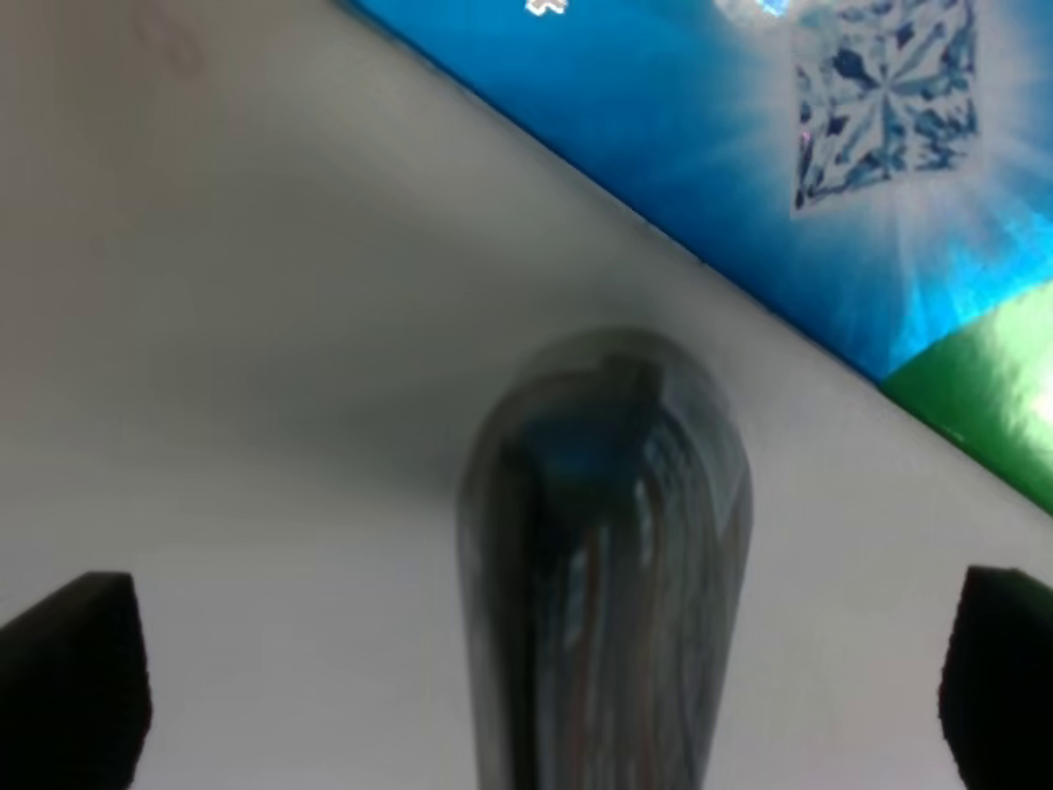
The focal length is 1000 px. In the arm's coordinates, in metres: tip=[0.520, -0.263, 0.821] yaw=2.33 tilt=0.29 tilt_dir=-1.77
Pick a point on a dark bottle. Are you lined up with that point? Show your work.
Dark bottle: pixel (604, 539)
Going straight down, the gripper lands at: (598, 485)
Offset right in the picture ≈ 0.008 m
Offset up in the picture ≈ 0.023 m, after correcting for the viewing angle (in raw pixels, the point is below the landing spot)
Picture right, in the arm's axes = (cos(yaw), sin(yaw)) = (cos(2.33), sin(2.33)) = (-0.688, 0.725)
Picture up, in the arm's axes = (-sin(yaw), cos(yaw)) = (-0.725, -0.688)
Move = offset right * picture right + offset up * picture up = 0.008 * (-0.688, 0.725) + 0.023 * (-0.725, -0.688) = (-0.022, -0.010) m
Target = tip + move = (0.520, -0.263) + (-0.022, -0.010) = (0.498, -0.273) m
Distance to move = sqrt((-0.022)^2 + (-0.010)^2) = 0.024 m
Lined up (within 0.02 m)? 0.024 >= 0.02, so no
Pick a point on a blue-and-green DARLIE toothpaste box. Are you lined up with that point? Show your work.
Blue-and-green DARLIE toothpaste box: pixel (846, 152)
Going straight down, the gripper lands at: (598, 485)
Offset right in the picture ≈ 0.035 m
Offset up in the picture ≈ 0.060 m
Picture right, in the arm's axes = (cos(yaw), sin(yaw)) = (cos(2.33), sin(2.33)) = (-0.688, 0.725)
Picture up, in the arm's axes = (-sin(yaw), cos(yaw)) = (-0.725, -0.688)
Move = offset right * picture right + offset up * picture up = 0.035 * (-0.688, 0.725) + 0.060 * (-0.725, -0.688) = (-0.068, -0.016) m
Target = tip + move = (0.520, -0.263) + (-0.068, -0.016) = (0.452, -0.279) m
Distance to move = sqrt((-0.068)^2 + (-0.016)^2) = 0.070 m
Lined up (within 0.02 m)? 0.070 >= 0.02, so no
